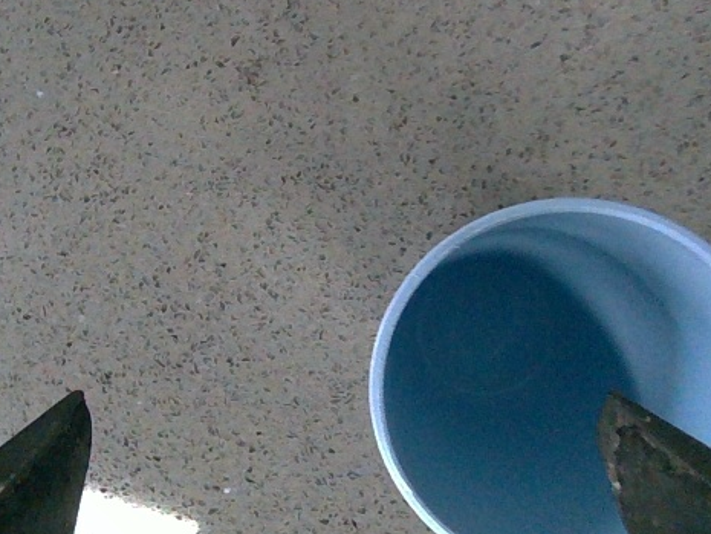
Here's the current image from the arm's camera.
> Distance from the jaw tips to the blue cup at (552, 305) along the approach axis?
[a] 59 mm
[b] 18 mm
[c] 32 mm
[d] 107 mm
[d] 107 mm
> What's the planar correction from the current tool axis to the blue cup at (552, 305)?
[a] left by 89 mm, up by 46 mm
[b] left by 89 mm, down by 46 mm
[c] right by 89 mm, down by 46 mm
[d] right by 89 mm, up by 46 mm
[c] right by 89 mm, down by 46 mm
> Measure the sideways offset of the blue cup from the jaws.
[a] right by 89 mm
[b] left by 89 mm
[a] right by 89 mm
